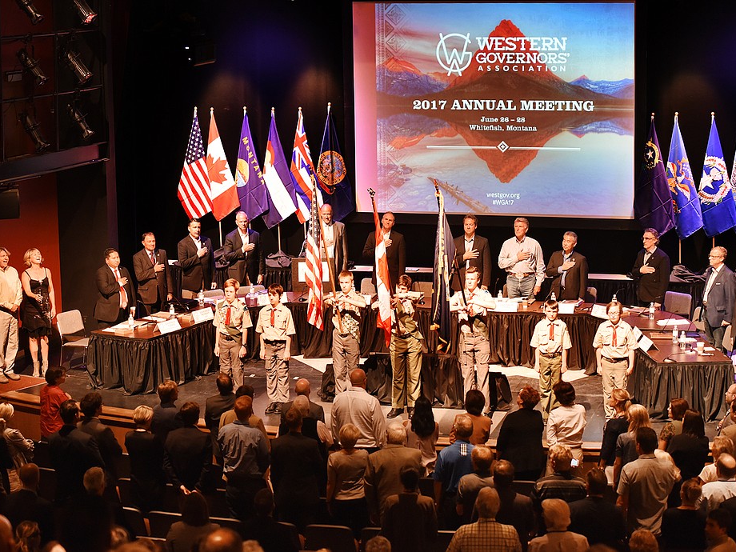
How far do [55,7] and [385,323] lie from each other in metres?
7.11

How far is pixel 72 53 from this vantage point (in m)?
13.6

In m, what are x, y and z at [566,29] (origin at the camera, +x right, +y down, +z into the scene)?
(3.07, -3.81, 15.34)

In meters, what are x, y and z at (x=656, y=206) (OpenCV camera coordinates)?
(4.41, -1.07, 15.17)

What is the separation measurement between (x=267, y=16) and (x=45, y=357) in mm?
6870

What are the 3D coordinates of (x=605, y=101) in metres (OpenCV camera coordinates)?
(3.68, -2.71, 15.40)

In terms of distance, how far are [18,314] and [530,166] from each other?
809cm

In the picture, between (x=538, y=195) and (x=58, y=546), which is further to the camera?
(x=538, y=195)

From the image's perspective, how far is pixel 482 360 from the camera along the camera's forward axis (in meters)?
11.4

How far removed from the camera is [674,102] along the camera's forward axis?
15508 millimetres

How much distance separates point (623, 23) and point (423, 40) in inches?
122

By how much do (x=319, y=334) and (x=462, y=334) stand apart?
3145mm

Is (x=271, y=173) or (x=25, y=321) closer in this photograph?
(x=25, y=321)

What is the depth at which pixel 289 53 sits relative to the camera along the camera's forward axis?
16.8 meters

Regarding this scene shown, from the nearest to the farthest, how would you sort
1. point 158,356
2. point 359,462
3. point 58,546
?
point 58,546 → point 359,462 → point 158,356

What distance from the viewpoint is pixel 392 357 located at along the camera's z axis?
450 inches

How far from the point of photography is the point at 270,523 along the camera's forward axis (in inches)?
236

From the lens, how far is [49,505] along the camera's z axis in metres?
6.75

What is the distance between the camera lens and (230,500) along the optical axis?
7.63m

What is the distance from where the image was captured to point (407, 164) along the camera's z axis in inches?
643

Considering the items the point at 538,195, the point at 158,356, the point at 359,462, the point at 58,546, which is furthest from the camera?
the point at 538,195

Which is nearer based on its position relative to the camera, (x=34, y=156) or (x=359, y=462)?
(x=359, y=462)

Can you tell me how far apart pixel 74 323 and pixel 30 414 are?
6.15 ft
